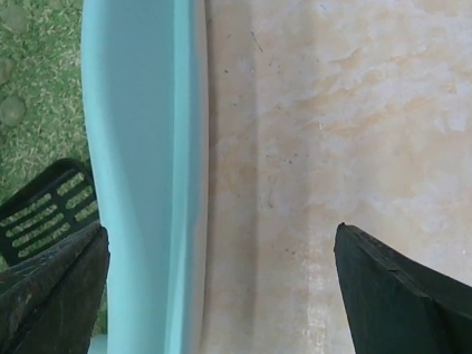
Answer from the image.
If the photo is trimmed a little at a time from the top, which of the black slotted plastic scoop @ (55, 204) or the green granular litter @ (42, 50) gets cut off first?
The green granular litter
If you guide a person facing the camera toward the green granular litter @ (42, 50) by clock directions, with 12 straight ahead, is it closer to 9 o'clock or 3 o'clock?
3 o'clock
